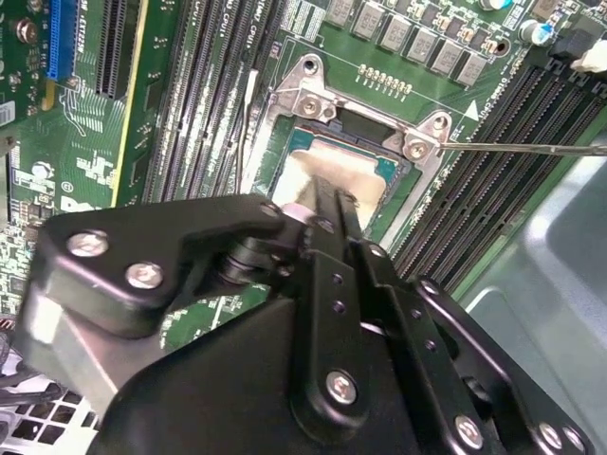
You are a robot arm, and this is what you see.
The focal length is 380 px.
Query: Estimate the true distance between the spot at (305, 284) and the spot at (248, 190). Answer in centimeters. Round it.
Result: Around 9 cm
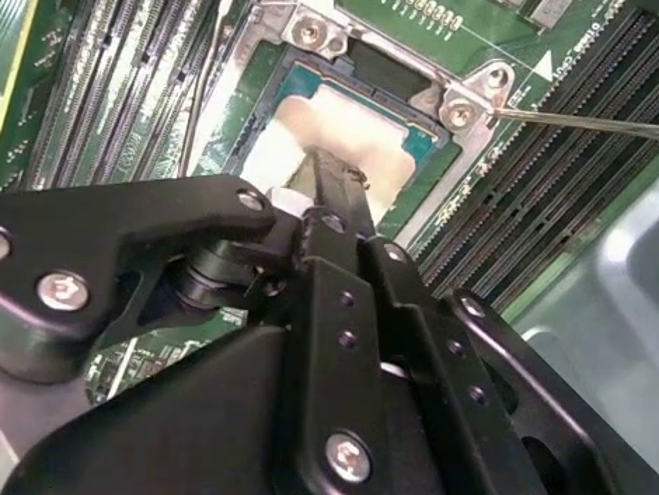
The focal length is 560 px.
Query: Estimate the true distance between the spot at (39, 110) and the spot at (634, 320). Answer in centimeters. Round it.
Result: Around 18 cm
